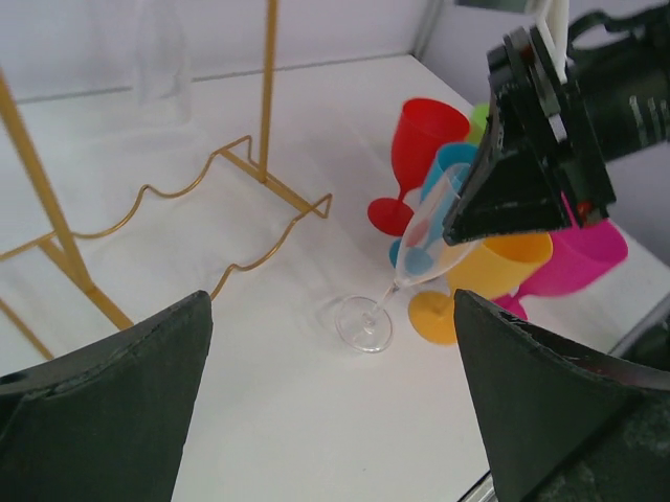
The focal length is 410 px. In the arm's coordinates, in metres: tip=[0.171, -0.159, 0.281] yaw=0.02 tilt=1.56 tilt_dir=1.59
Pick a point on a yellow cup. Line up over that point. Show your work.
Yellow cup: pixel (506, 260)
Going straight down, the gripper lands at: (267, 464)
Error right in the image ≈ 0.175 m
Error up in the image ≈ 0.134 m
Image right, in the arm's axes = (cos(yaw), sin(yaw)) = (cos(0.02), sin(0.02)) = (1.000, 0.020)
Image up, in the arm's axes = (-sin(yaw), cos(yaw)) = (-0.020, 1.000)
Move = error right · image right + error up · image up = 0.175 · (1.000, 0.020) + 0.134 · (-0.020, 1.000) = (0.172, 0.138) m
Target = tip + move = (0.171, -0.159) + (0.172, 0.138) = (0.343, -0.021) m
Distance to move = √(0.172² + 0.138²) = 0.221 m
Lined up already (within 0.02 m)? 0.221 ≥ 0.02, so no
